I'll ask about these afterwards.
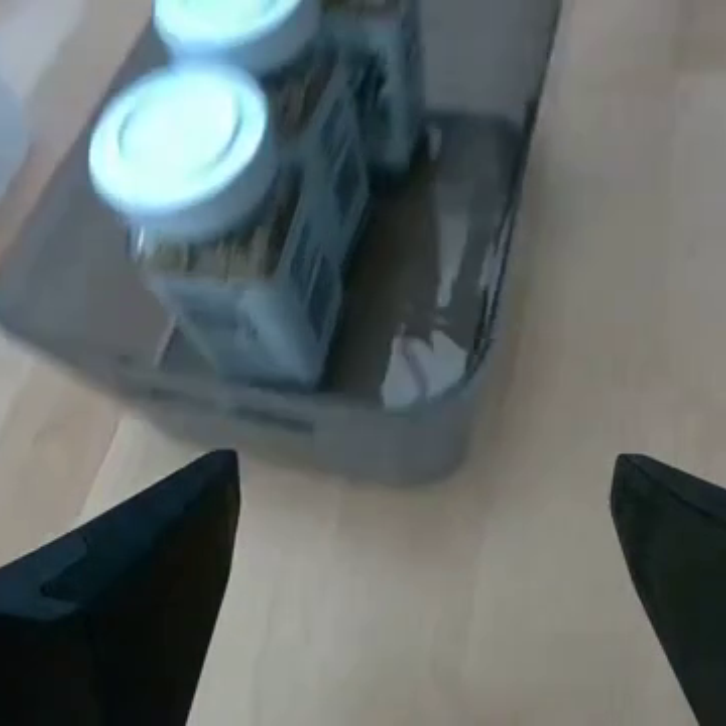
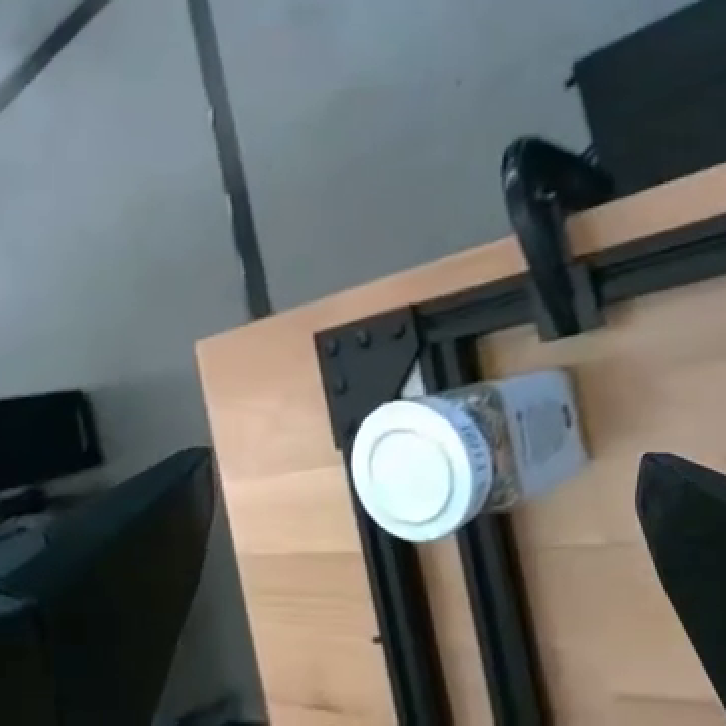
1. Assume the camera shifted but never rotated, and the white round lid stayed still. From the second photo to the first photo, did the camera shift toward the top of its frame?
no
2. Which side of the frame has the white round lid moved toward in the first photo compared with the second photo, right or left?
left
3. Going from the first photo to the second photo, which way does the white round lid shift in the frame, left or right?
right
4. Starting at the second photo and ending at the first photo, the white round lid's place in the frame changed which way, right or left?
left
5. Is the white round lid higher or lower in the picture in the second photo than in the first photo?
lower
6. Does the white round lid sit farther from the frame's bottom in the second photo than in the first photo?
no
